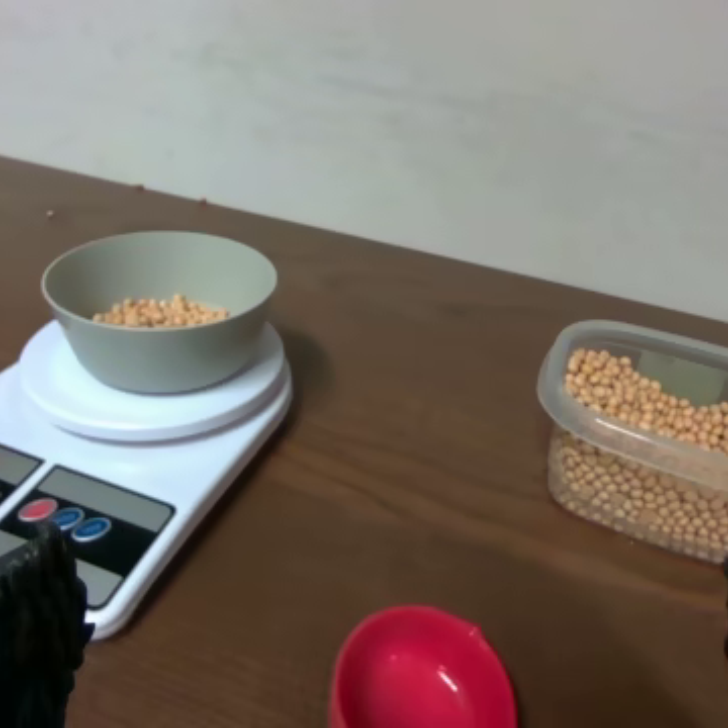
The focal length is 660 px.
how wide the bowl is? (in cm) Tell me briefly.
Approximately 9.8 cm.

